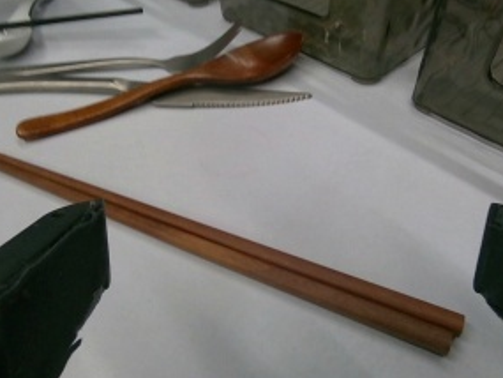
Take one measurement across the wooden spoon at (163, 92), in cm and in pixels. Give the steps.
Physical size ≈ 17.8 cm
Opposite edges: (23, 139), (301, 46)
Size in pixels = √((301 − 23)² + (139 − 46)²) = 293 px
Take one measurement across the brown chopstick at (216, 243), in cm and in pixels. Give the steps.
Physical size ≈ 1.3 cm
Opposite edges: (210, 260), (222, 232)
Size in pixels = √((222 − 210)² + (260 − 232)²) = 30 px
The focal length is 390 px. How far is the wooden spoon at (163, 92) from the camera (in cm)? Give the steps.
Depth = focal length × physical size ÷ size in pixels = 390 × 17.8 ÷ 293 = 23.7 cm
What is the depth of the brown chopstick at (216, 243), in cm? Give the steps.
Depth = focal length × physical size ÷ size in pixels = 390 × 1.3 ÷ 30 = 16.9 cm
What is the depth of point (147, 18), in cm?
32.5
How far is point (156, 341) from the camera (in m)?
0.14
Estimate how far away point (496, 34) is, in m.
0.17
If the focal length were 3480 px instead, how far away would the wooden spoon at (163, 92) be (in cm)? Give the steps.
Depth = focal length × physical size ÷ size in pixels = 3480 × 17.8 ÷ 293 = 211.4 cm
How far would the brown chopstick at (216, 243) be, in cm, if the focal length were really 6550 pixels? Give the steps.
Depth = focal length × physical size ÷ size in pixels = 6550 × 1.3 ÷ 30 = 283.8 cm
